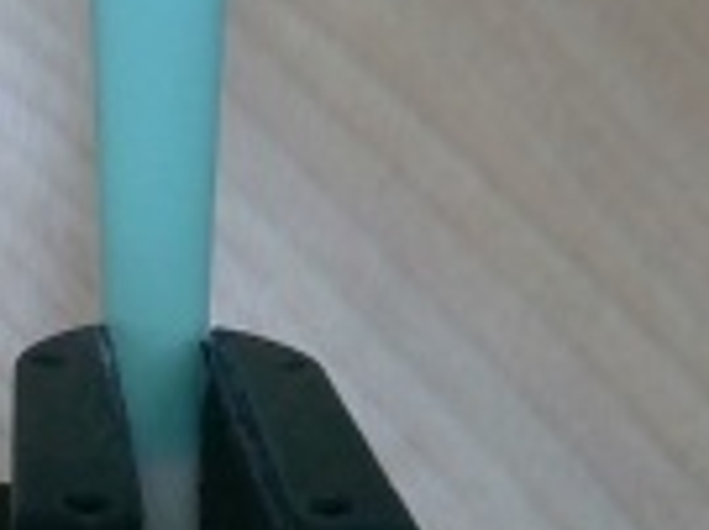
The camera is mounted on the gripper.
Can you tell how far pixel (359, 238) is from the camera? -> 15.2 cm
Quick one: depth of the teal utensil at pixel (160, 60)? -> 8.6 cm
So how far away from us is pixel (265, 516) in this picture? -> 7.7 cm
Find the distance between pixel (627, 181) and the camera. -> 16.3 cm
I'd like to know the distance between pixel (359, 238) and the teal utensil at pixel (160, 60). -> 6.8 cm
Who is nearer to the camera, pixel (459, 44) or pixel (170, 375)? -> Pixel (170, 375)
